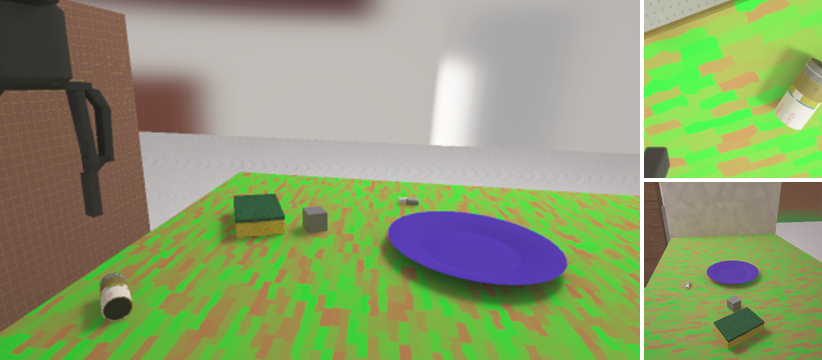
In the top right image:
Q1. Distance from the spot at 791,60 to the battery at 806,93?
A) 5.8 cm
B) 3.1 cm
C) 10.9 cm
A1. B

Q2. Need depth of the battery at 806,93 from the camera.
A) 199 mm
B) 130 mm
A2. A

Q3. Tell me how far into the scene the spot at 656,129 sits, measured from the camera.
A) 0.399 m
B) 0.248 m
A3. B

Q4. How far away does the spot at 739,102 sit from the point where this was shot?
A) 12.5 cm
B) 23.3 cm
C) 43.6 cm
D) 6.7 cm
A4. B

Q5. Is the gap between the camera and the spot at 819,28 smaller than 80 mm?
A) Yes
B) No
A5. B

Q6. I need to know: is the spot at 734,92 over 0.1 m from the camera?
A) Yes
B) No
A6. A

